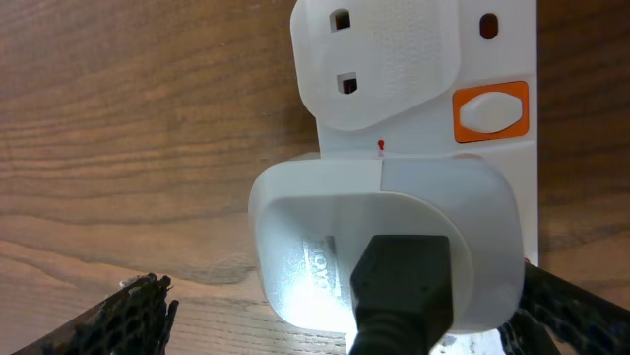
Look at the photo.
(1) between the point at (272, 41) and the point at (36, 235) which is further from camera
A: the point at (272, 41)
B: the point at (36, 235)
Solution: B
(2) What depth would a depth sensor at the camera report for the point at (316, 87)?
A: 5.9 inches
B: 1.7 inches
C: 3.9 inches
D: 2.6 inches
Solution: C
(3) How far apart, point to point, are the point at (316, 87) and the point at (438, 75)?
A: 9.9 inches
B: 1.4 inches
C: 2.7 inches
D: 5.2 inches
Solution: B
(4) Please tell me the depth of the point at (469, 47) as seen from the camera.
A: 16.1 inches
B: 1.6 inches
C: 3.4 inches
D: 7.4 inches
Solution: C
